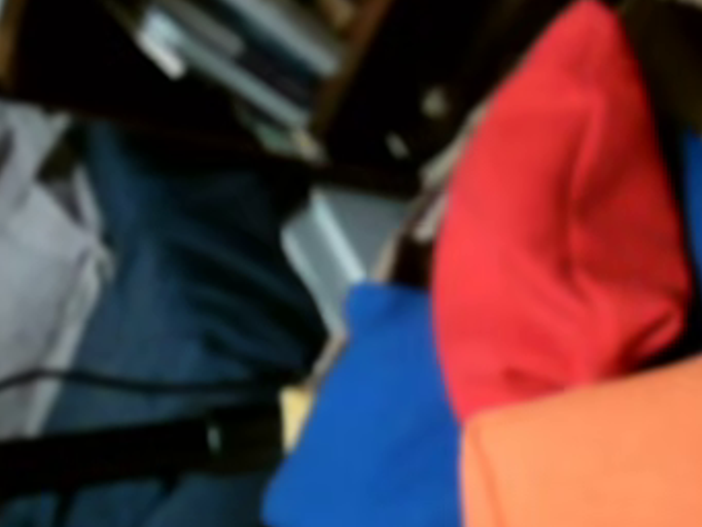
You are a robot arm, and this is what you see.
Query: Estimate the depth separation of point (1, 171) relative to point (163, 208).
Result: Close to 9.6 cm.
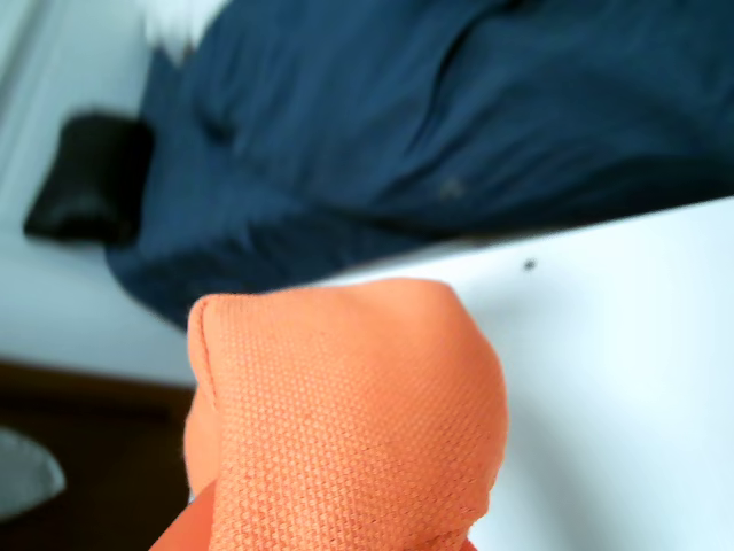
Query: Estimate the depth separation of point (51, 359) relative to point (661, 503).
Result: Close to 42.1 cm.
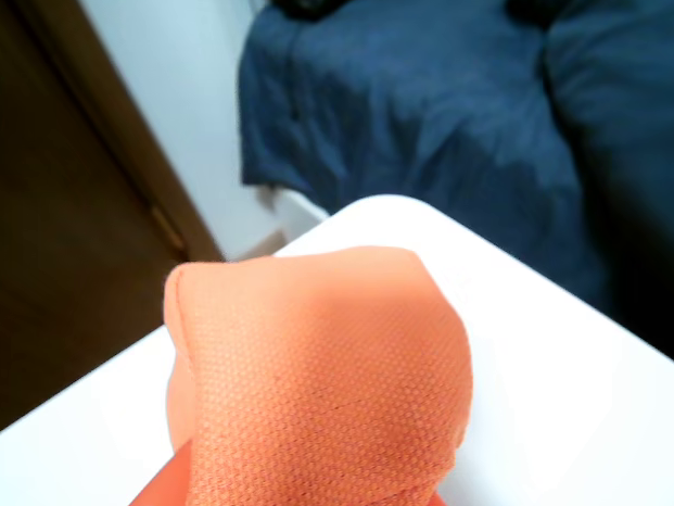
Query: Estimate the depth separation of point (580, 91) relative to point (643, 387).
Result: Close to 14.7 cm.
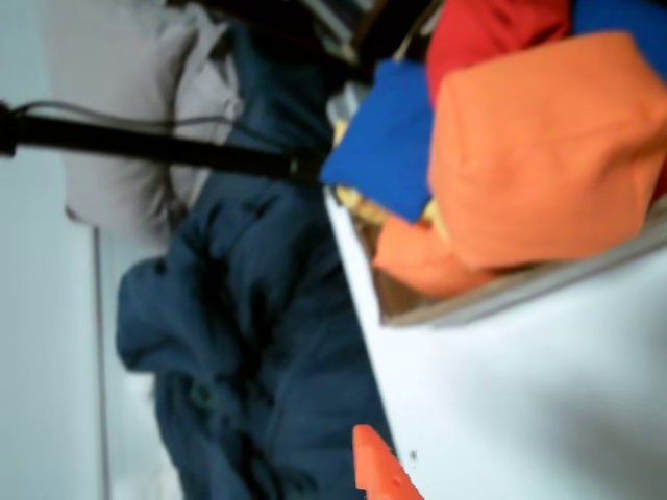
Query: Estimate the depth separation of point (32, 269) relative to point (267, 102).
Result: Close to 27.4 cm.
